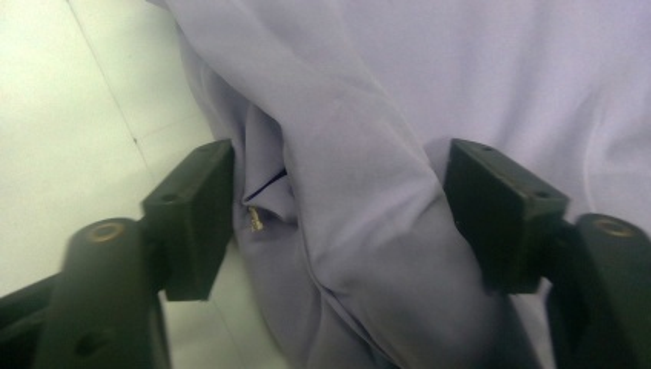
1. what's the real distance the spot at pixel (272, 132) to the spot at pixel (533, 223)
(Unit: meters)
0.067 meters or so.
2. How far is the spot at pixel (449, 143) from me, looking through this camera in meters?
Estimated at 0.104 meters.
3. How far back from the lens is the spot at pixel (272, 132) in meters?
0.092 meters or so.
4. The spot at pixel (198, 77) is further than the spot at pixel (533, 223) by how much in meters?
Something like 0.023 meters.
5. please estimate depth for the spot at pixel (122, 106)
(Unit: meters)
About 0.100 meters.
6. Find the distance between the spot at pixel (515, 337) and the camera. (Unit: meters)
About 0.087 meters from the camera.
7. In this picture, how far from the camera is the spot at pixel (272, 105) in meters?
The depth is 0.088 meters.
